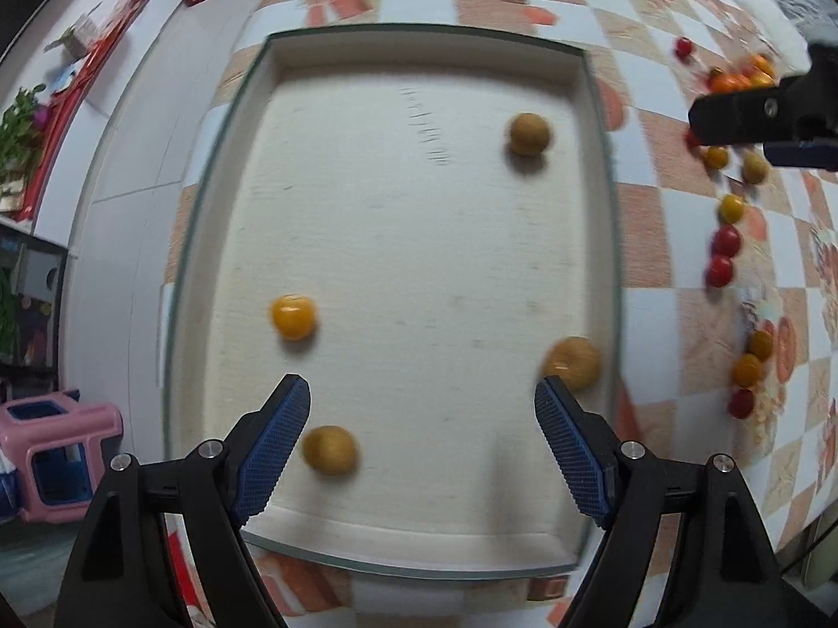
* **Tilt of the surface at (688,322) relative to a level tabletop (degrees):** 0°
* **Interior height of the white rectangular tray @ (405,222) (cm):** 2.6 centimetres
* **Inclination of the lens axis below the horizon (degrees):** 84°
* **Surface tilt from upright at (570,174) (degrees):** 90°
